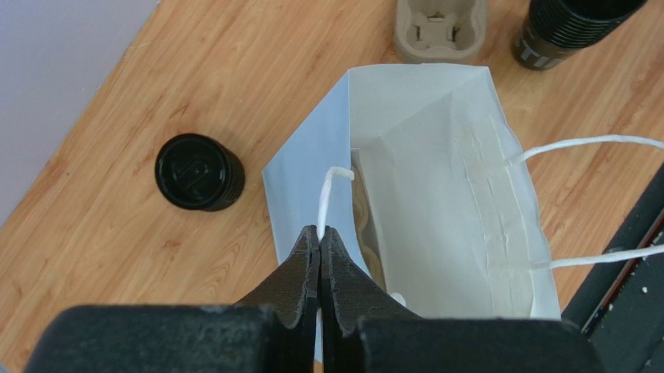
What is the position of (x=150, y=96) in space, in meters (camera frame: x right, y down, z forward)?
(-0.270, -0.134, 0.555)

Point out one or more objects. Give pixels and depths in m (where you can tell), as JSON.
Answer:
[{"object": "white paper bag", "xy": [435, 194]}, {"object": "takeout coffee", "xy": [198, 172], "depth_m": 0.452}]

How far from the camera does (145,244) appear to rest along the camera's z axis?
530 millimetres

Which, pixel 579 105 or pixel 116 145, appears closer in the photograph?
pixel 579 105

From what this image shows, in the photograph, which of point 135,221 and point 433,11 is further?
point 135,221

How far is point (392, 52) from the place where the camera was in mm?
524

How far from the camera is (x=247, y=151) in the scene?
1.738ft

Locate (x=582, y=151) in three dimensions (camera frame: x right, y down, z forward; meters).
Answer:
(0.316, -0.044, 0.482)

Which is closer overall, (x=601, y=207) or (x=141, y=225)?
(x=601, y=207)

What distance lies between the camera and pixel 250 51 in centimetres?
54.6

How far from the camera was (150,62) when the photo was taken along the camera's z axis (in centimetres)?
56.1

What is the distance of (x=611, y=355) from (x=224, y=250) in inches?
19.52

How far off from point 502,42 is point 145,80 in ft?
1.674

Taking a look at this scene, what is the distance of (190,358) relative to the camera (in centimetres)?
3.0

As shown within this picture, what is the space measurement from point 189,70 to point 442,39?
0.359 m

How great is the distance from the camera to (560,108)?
1.613 ft

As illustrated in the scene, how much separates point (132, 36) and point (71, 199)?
0.262 meters

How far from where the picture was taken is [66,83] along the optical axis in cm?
51.5
